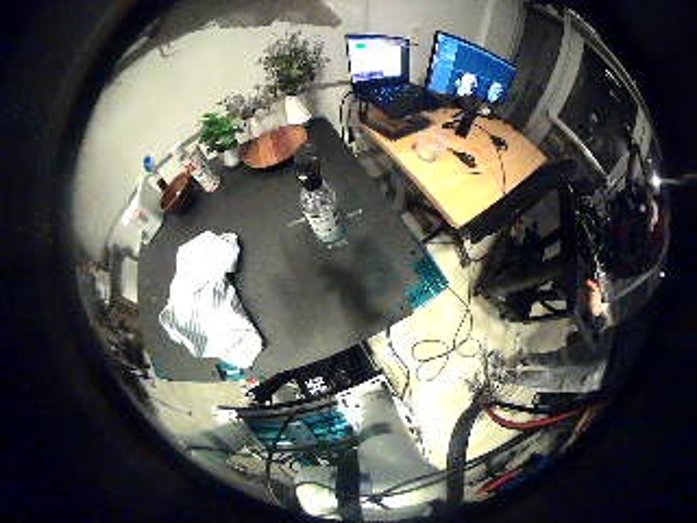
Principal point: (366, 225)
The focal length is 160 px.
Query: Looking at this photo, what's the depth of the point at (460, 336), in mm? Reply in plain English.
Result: The estimated depth of the point at (460, 336) from the camera is 892 mm.
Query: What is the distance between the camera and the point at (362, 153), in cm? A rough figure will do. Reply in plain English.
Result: The distance from the camera to the point at (362, 153) is 113 cm.
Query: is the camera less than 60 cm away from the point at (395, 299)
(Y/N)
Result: Y
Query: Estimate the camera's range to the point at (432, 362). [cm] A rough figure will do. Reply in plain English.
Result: The z-distance from the camera to the point at (432, 362) is 82 cm.
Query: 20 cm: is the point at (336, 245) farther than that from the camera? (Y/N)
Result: Y
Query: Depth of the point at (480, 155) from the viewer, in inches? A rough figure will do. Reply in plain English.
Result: The z-distance from the camera to the point at (480, 155) is 25 in.
